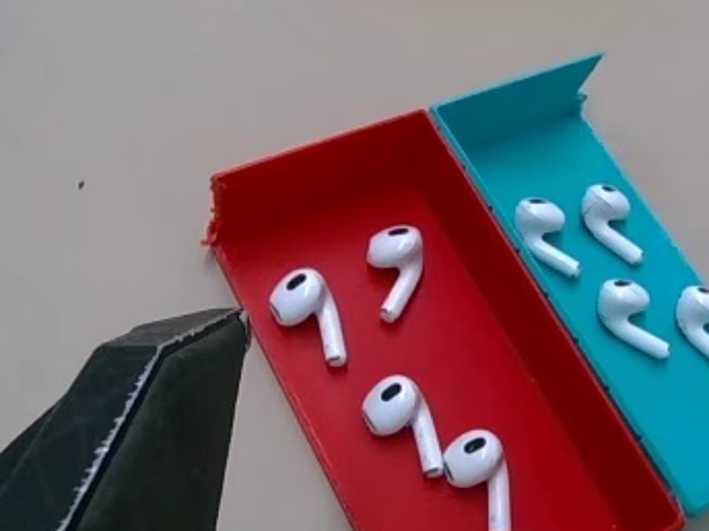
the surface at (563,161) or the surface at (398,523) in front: the surface at (398,523)
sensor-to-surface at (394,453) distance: 233 mm
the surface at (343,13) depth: 318 mm
